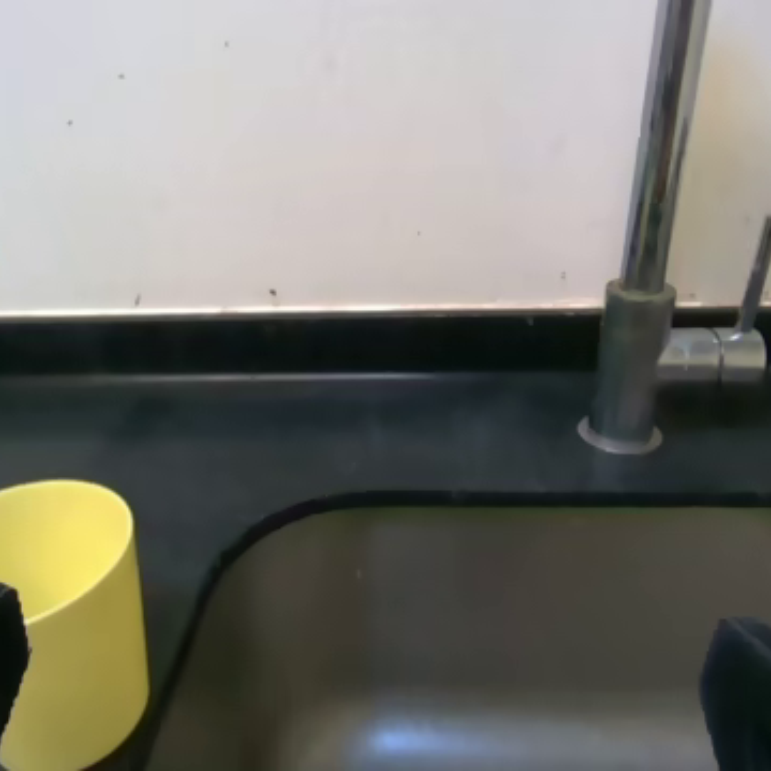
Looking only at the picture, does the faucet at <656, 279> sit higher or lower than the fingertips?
higher
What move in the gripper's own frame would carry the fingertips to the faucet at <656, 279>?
15.1 centimeters to the right / 4.7 centimeters down / 29.0 centimeters forward
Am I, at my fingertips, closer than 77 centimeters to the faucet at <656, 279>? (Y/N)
Y
